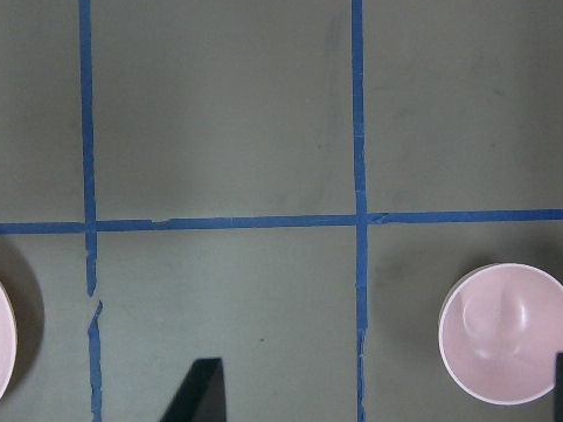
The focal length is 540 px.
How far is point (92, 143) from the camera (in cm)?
48.2
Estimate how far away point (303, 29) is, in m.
0.485
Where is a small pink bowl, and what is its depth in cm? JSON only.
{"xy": [508, 316], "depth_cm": 50.1}
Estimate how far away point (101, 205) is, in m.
0.485
